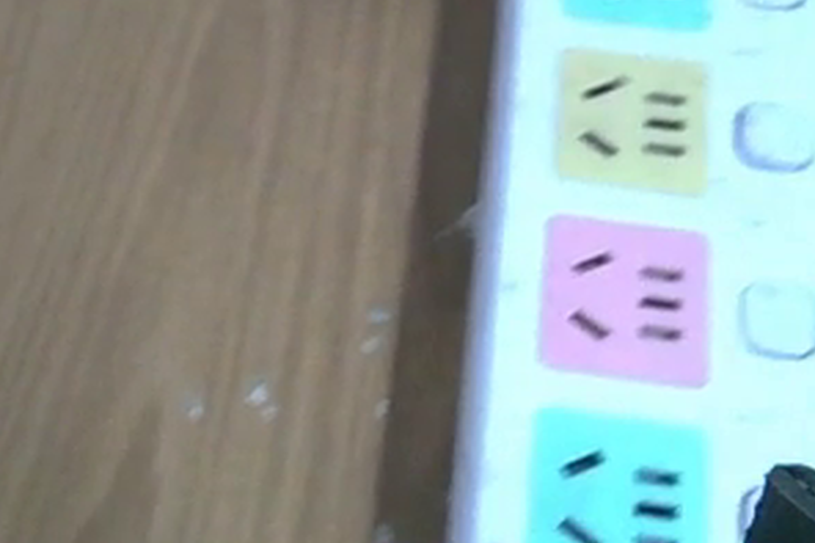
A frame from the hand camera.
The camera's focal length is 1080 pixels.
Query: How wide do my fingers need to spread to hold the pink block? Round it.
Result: 3 centimetres
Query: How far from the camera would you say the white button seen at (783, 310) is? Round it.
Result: 22 centimetres
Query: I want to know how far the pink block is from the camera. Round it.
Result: 22 centimetres
